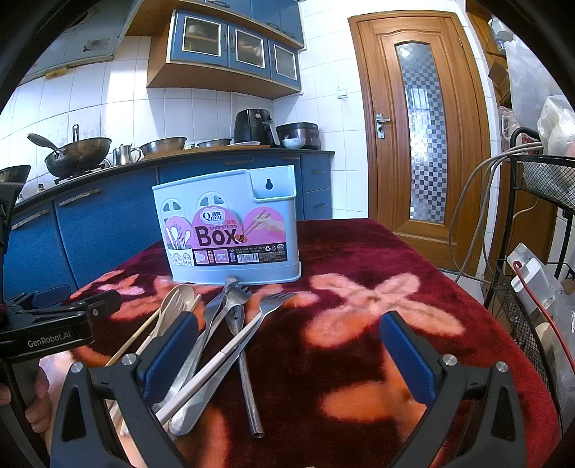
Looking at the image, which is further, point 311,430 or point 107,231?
point 107,231

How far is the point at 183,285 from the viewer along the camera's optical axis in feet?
0.715

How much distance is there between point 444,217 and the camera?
3.923 feet

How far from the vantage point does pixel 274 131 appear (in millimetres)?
1167

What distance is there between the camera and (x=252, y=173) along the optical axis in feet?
0.951

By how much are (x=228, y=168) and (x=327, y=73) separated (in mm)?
1203

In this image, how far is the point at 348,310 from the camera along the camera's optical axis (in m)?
0.199

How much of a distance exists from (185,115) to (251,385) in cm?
145.8

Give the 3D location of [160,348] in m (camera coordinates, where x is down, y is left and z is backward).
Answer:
(0.040, 0.052, -0.072)

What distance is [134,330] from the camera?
0.176m

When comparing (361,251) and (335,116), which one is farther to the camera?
(335,116)

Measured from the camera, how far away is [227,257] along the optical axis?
268 mm

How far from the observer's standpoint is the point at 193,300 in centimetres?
22.4

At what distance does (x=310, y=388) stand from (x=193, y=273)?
0.726ft

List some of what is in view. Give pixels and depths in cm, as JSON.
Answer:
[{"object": "blue box", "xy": [226, 227], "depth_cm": 25.2}, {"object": "red blanket", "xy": [359, 360], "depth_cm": 13.7}, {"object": "forks", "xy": [266, 310], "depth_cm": 19.2}, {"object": "utensils", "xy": [230, 324], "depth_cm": 18.3}]

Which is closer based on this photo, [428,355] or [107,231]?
[428,355]

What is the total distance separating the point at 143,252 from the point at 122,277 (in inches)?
6.18

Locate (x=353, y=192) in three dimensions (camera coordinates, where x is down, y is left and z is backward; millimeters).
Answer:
(-425, -477, -1532)
